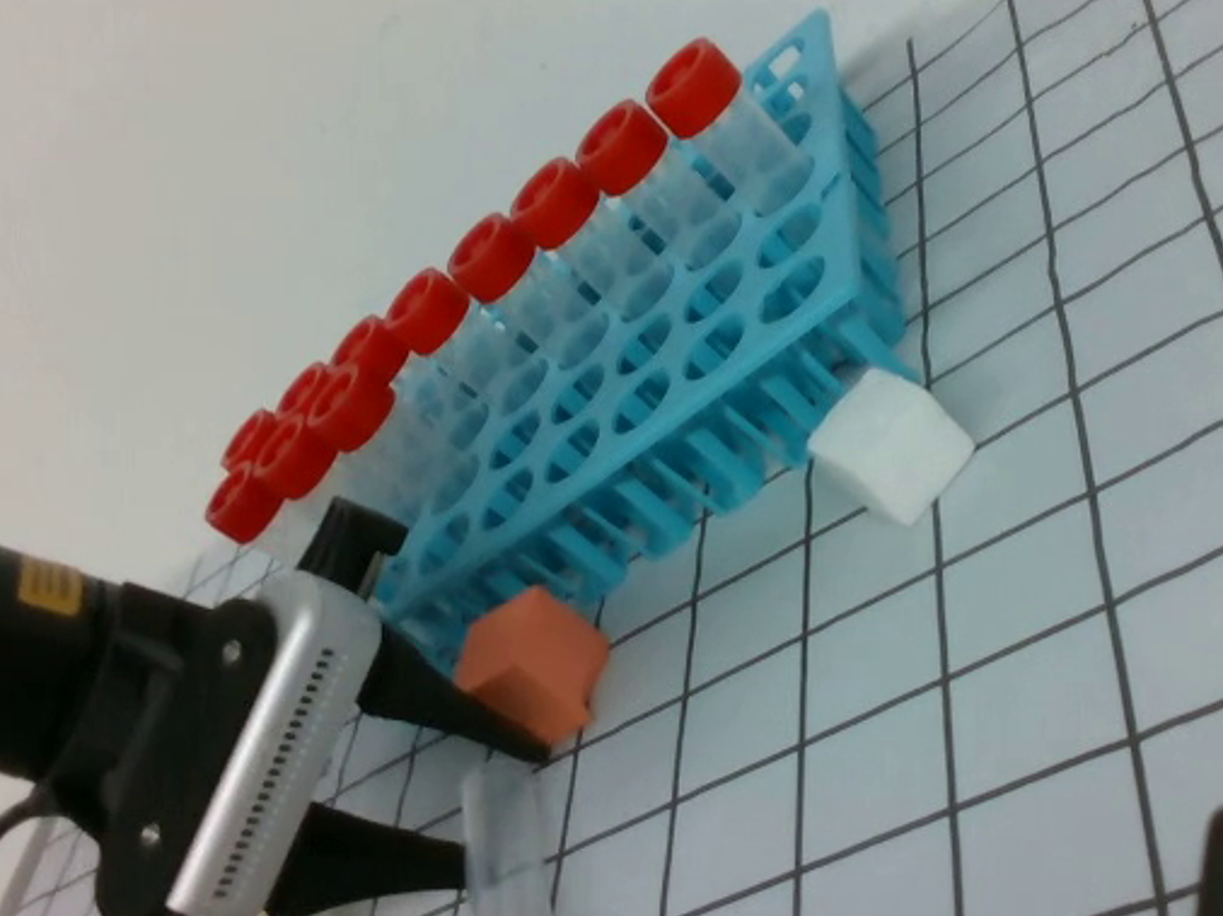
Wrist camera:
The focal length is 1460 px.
If y increases upward from the bottom of the image, is the y of the small orange cube at x=535, y=656 minus the y of the cap at x=694, y=83 positive or negative? Format: JSON
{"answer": "negative"}
Cutting away the image from the bottom up, is the small orange cube at x=535, y=656 gone before the cap at x=694, y=83? Format: JSON
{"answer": "yes"}
